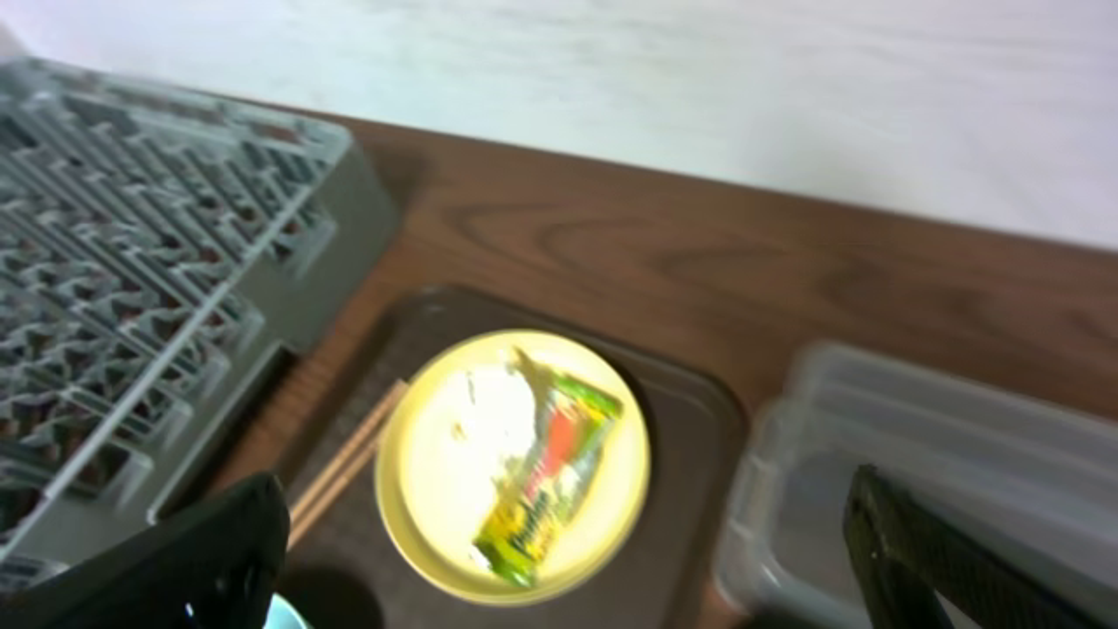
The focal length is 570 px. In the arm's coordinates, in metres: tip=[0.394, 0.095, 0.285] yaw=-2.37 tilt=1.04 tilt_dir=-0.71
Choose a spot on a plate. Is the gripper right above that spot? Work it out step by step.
Plate: pixel (437, 491)
Spot straight below the gripper: below the picture
Offset right in the picture ≈ -0.119 m
Offset up in the picture ≈ 0.092 m
Picture right, in the arm's axes = (cos(yaw), sin(yaw)) = (cos(-2.37), sin(-2.37)) = (-0.717, -0.697)
Picture up, in the arm's axes = (-sin(yaw), cos(yaw)) = (0.697, -0.717)
Move = offset right × picture right + offset up × picture up = -0.119 × (-0.717, -0.697) + 0.092 × (0.697, -0.717) = (0.149, 0.017) m
New position = tip + move = (0.394, 0.095) + (0.149, 0.017) = (0.543, 0.112) m
Length of the move = √(0.149² + 0.017²) = 0.150 m
Lined up (within 0.02 m)? 0.150 ≥ 0.02, so no
